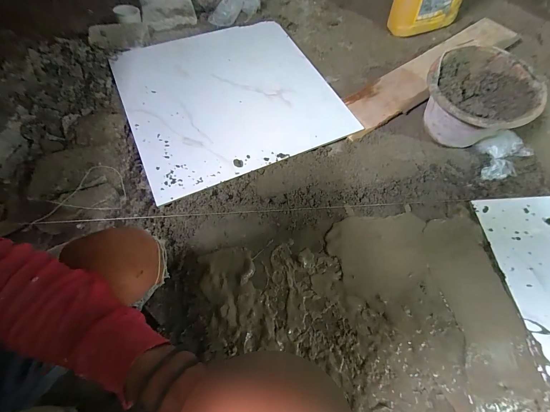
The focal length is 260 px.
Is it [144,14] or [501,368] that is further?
[144,14]

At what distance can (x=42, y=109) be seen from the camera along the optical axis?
0.811 m

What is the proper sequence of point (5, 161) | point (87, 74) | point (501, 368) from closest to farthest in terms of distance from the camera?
point (501, 368)
point (5, 161)
point (87, 74)

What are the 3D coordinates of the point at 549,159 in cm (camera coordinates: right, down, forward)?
(76.8, -13.2, 73.7)

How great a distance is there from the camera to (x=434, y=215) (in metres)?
0.627

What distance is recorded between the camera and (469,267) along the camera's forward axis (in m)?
0.569

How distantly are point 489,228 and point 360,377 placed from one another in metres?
0.450

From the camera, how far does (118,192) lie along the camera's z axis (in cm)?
68.8

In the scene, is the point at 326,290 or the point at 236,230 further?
the point at 236,230

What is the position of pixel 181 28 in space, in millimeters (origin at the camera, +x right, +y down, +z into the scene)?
(-344, -657, 971)

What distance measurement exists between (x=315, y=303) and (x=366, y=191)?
0.301 meters

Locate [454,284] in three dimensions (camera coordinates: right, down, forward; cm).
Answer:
(37.7, 16.4, 55.2)

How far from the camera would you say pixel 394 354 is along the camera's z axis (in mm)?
495

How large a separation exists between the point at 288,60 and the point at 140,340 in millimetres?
912

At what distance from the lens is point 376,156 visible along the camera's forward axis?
0.728 meters

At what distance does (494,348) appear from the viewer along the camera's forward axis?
1.652 feet

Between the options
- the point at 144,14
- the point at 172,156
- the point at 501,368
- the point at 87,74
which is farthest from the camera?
the point at 144,14

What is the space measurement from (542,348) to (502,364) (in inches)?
3.53

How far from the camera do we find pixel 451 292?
546mm

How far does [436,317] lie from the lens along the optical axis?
526mm

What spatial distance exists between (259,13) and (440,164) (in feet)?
2.788

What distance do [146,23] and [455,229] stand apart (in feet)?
4.008
